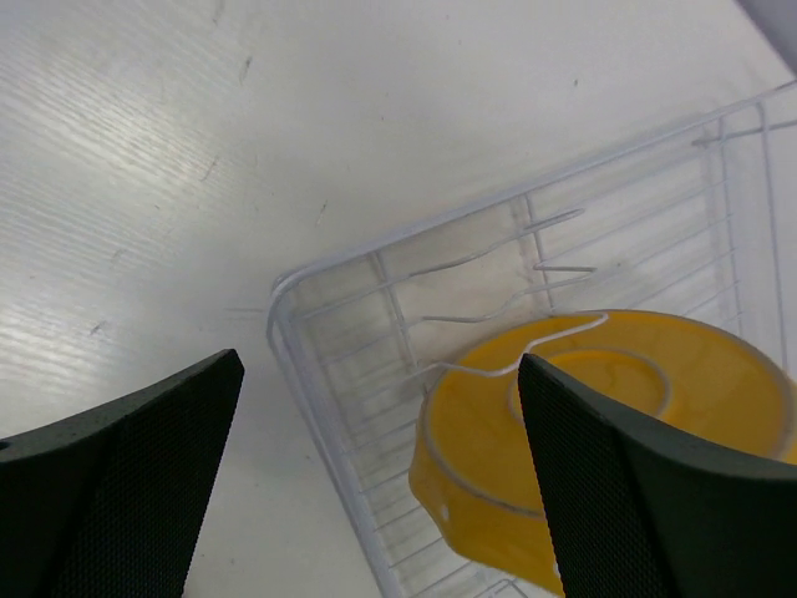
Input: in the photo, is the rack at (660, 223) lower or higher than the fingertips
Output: The rack at (660, 223) is higher in the photo.
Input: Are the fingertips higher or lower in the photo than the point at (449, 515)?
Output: The fingertips are higher in the photo.
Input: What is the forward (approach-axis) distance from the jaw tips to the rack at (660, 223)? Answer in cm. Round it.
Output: I'd say 22 centimeters.
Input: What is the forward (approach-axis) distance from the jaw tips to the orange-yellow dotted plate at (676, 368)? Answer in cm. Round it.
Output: I'd say 5 centimeters.
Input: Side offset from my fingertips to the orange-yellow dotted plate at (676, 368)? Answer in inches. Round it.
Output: From here, 6 inches to the right.
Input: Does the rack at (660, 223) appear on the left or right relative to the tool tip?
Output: Right!
